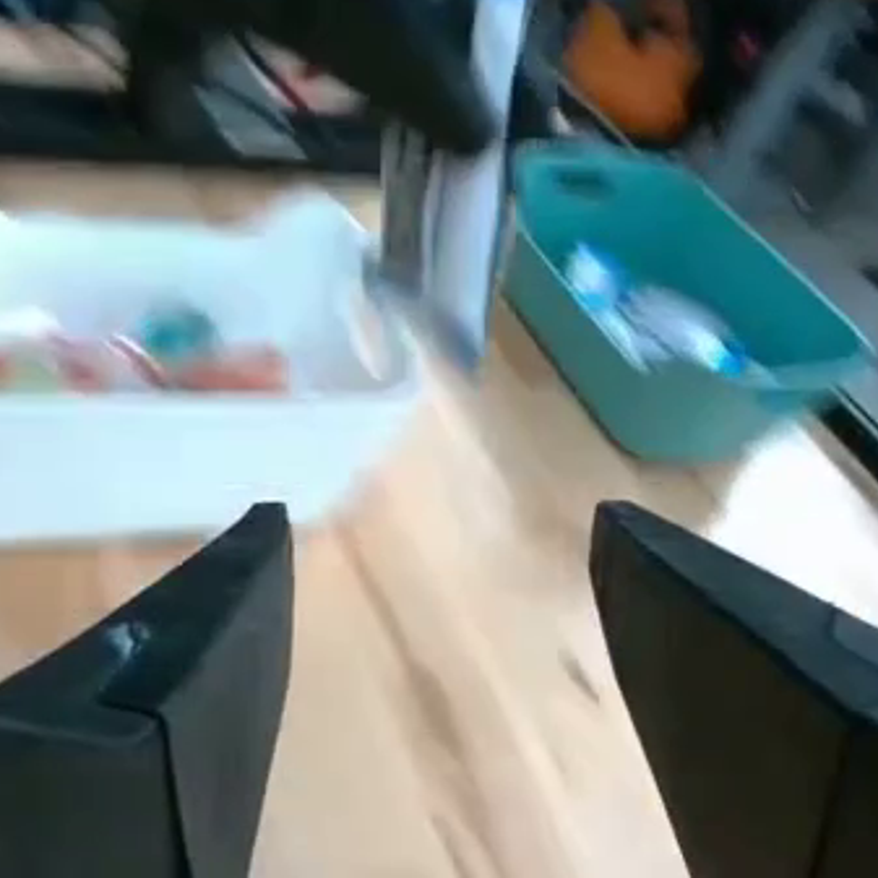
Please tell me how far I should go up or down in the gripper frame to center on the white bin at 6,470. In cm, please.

You'd move 6.0 cm down.

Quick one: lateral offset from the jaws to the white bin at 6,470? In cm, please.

Maybe 13.3 cm left.

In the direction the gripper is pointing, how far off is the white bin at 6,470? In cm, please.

Around 15.1 cm to go.

